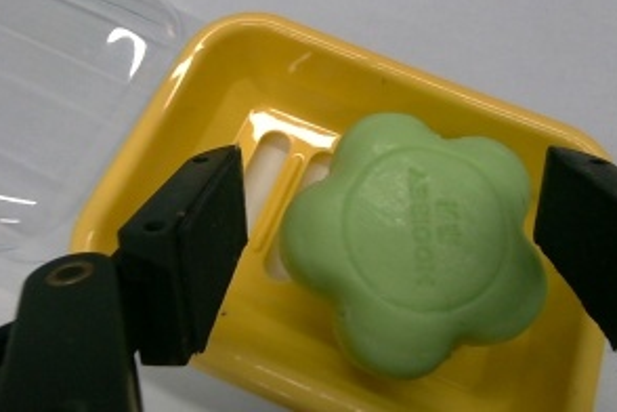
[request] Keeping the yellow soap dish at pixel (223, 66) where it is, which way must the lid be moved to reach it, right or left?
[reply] right
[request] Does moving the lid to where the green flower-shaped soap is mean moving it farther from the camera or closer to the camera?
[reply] closer
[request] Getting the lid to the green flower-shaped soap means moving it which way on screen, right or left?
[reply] right
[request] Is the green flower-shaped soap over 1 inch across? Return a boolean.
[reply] true
